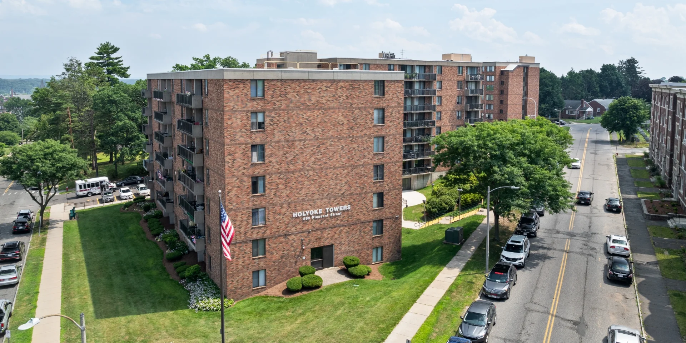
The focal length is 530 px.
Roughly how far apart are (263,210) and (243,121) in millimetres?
7040

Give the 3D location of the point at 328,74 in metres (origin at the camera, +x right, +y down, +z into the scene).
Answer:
(-1.17, -7.71, 42.09)

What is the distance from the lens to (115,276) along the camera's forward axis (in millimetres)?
47062

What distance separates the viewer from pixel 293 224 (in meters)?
42.5

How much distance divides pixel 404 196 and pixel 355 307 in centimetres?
3944

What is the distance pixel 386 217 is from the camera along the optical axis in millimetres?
47406

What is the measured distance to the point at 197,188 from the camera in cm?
4506

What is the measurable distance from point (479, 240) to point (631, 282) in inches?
545

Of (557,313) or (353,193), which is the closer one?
(557,313)

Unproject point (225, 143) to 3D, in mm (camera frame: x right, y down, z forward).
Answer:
(-8527, -2044, 38719)

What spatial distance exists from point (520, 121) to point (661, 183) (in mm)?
27786

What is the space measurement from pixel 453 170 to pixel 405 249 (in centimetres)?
898

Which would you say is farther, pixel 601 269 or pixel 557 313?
pixel 601 269

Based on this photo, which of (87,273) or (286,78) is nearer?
(286,78)

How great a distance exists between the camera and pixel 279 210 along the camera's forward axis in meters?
41.7

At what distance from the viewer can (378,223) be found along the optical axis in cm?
4725

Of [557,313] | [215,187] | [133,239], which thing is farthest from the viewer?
[133,239]

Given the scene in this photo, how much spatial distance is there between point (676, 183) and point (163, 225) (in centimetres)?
6165

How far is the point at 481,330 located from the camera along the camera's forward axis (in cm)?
3048

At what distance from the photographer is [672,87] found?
245 feet

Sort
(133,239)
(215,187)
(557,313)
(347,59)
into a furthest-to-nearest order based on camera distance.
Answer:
(347,59)
(133,239)
(215,187)
(557,313)

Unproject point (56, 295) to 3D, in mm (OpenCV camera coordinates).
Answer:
(-23282, 10078, 43250)

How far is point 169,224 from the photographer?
199 ft
